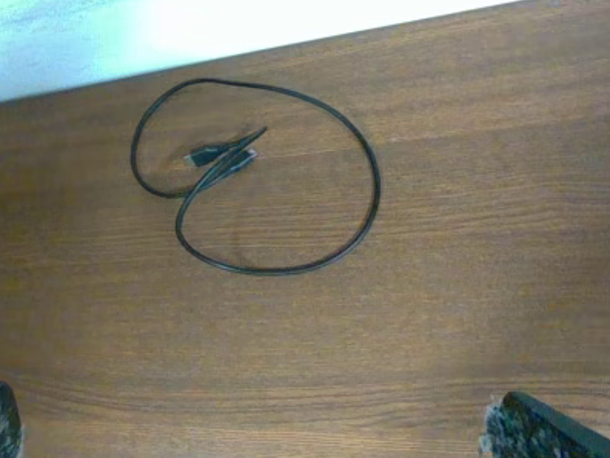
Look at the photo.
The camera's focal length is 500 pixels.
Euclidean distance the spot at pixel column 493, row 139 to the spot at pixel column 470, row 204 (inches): 2.8
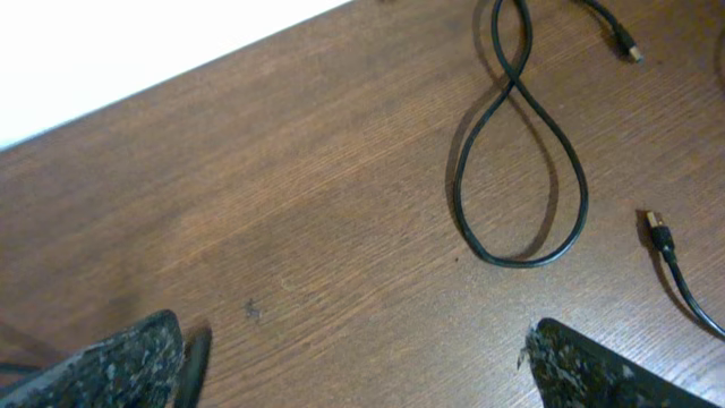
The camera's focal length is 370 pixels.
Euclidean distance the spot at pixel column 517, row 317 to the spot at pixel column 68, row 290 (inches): 12.7
